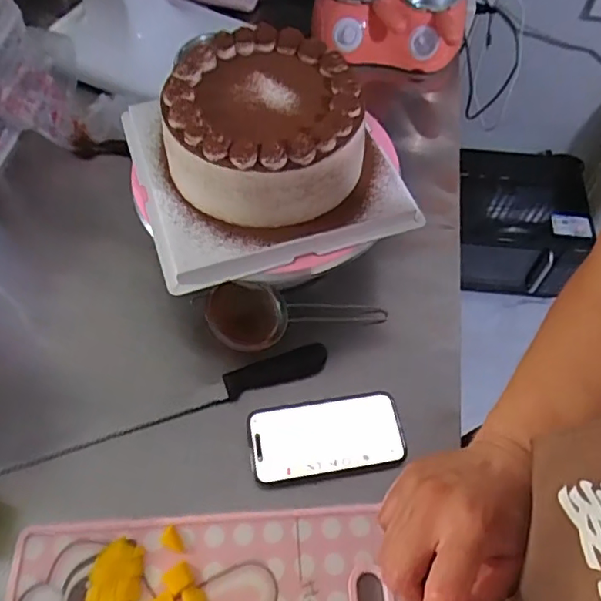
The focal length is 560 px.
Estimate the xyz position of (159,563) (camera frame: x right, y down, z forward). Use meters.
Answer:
(-0.129, 0.240, 0.507)

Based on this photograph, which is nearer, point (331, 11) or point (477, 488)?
point (477, 488)

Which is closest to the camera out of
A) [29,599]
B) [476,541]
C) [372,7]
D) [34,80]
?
[476,541]

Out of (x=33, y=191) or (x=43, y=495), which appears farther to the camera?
(x=33, y=191)

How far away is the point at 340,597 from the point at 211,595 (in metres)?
0.115

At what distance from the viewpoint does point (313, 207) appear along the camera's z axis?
21.53 inches

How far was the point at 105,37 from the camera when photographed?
85.4 cm

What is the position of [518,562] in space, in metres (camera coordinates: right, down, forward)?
(0.124, 0.149, 0.316)

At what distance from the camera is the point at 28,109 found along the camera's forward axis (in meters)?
0.786

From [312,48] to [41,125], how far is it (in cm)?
43.4

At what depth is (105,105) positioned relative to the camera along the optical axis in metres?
0.788

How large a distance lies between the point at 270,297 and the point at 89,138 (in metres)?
0.394

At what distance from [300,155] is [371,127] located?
0.626 ft

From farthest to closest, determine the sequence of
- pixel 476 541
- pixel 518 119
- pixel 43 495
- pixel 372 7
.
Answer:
pixel 518 119
pixel 372 7
pixel 43 495
pixel 476 541

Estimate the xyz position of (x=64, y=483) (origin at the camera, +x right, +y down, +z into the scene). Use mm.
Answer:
(-247, 192, 582)

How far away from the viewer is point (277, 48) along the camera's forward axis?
0.578m

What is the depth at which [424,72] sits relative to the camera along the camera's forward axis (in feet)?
2.869

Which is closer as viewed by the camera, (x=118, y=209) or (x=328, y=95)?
(x=328, y=95)

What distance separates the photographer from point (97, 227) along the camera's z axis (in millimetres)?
904

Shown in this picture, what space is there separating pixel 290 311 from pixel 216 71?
268 millimetres

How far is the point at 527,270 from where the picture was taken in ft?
4.572

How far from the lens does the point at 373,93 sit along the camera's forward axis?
3.128ft

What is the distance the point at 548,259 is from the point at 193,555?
114.0 centimetres
